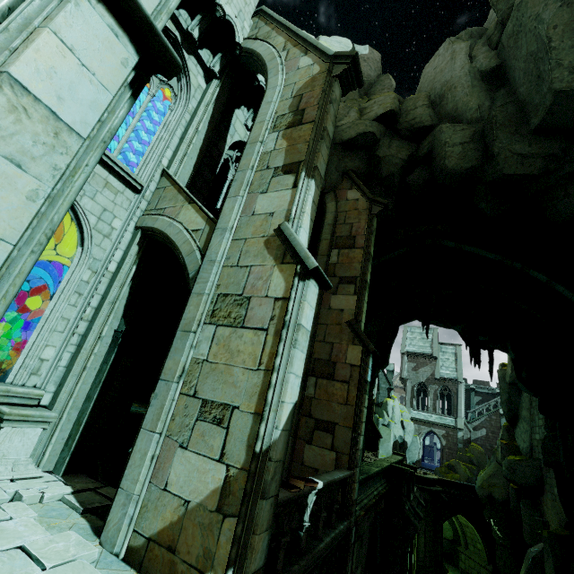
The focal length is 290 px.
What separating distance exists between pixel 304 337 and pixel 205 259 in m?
2.94

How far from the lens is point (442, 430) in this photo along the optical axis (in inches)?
1609

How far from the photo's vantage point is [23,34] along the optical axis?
5.47 ft

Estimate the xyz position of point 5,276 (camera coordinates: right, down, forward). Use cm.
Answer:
(-165, -6, 168)

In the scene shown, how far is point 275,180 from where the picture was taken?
671 cm

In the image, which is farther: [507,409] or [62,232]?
[507,409]

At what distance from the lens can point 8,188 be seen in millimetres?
1572

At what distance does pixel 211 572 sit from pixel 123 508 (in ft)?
6.09

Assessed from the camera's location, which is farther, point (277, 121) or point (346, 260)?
point (346, 260)

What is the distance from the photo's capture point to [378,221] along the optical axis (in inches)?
500

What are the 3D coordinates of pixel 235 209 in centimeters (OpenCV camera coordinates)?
(-122, -183, 679)

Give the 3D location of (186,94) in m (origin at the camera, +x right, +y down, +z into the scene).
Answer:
(-3.64, -6.94, 10.36)

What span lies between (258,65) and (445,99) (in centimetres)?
858

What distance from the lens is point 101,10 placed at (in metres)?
1.98

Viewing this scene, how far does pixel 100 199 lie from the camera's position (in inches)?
309

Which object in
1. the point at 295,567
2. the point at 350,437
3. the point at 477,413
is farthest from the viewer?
the point at 477,413

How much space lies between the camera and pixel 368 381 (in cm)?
972

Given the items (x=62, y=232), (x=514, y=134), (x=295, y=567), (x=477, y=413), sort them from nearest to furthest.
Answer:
1. (x=295, y=567)
2. (x=514, y=134)
3. (x=62, y=232)
4. (x=477, y=413)

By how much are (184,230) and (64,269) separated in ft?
17.7

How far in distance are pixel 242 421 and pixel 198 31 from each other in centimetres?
1267

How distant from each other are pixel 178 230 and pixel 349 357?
6897mm

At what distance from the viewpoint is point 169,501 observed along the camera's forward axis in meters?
4.43

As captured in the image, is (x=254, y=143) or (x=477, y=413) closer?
(x=254, y=143)
